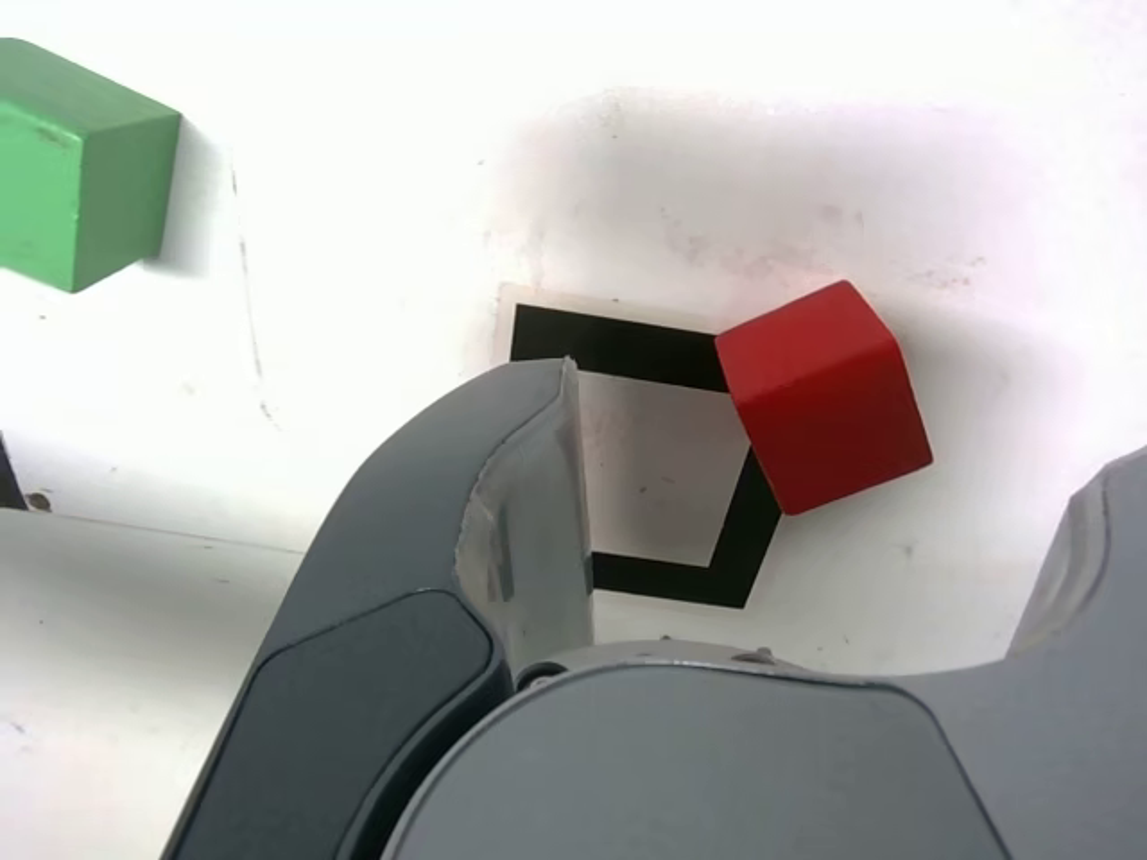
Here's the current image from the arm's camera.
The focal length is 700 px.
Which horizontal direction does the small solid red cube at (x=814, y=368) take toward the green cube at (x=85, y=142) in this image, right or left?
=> left
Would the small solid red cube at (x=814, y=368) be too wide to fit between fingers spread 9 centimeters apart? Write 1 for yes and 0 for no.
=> 0
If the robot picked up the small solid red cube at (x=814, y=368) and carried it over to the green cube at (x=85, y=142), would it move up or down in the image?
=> up
